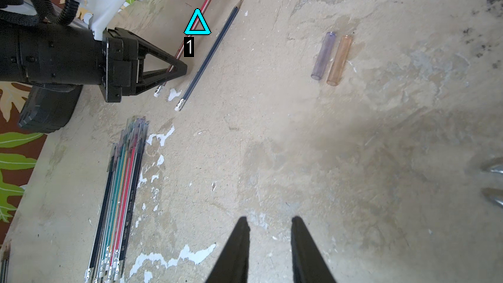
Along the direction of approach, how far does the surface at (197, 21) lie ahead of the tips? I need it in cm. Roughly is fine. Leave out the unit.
30
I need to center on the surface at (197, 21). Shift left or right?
left
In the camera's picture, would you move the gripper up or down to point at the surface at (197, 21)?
up
